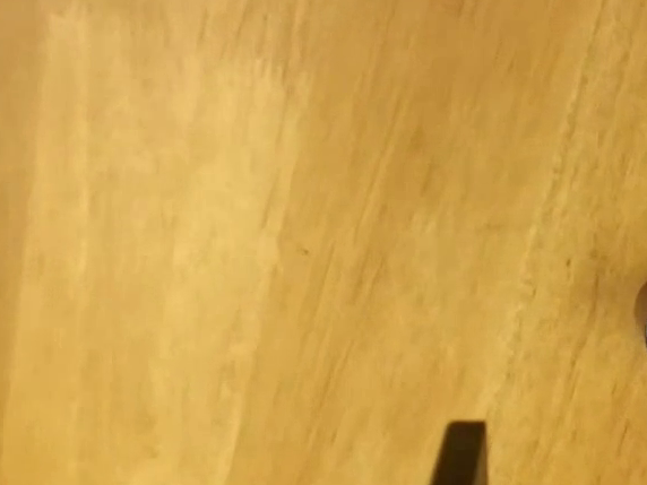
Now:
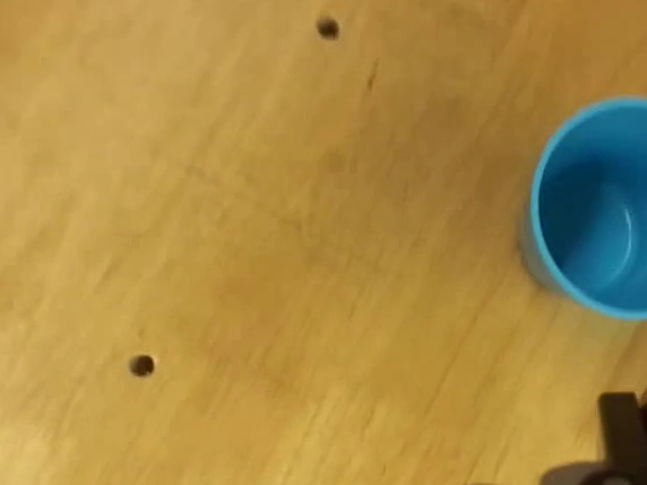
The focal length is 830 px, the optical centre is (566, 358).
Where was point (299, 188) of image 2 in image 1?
out of view
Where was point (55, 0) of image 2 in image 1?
out of view
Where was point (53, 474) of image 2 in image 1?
[297, 123]
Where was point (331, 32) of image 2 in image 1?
out of view
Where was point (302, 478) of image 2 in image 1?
[602, 88]
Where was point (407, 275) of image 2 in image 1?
out of view
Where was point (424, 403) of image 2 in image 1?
out of view
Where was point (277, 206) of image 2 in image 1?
out of view
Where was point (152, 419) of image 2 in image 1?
[396, 31]
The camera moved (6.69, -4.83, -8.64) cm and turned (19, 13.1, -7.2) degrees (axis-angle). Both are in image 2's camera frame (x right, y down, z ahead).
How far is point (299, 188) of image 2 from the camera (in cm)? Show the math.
Match in image 1: out of view, so can't triangulate
Depth ≈ 34.6 cm
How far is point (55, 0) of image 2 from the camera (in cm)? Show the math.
Match in image 1: out of view, so can't triangulate
Depth ≈ 32.4 cm
